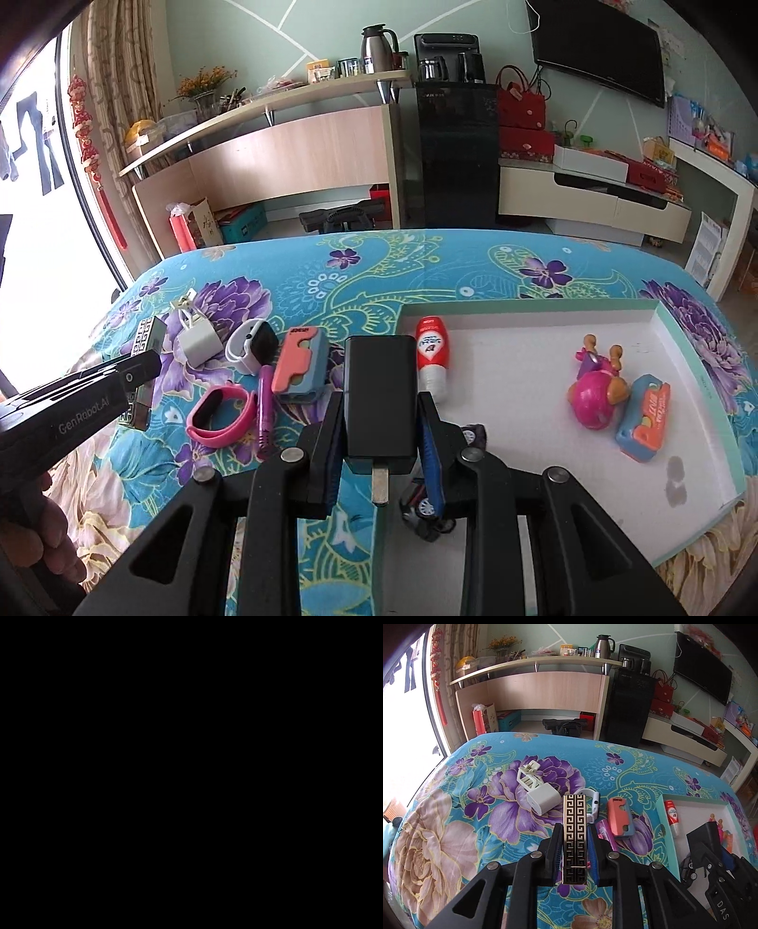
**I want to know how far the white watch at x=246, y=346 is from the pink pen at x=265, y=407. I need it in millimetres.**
Approximately 59 millimeters

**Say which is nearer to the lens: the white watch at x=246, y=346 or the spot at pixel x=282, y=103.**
The white watch at x=246, y=346

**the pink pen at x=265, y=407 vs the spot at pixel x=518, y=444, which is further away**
The pink pen at x=265, y=407

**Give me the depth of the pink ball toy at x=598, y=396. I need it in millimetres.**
Approximately 143 millimeters

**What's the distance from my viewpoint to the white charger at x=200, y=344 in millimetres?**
Approximately 255 millimeters

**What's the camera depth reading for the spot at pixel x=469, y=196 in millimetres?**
Approximately 1109 millimeters

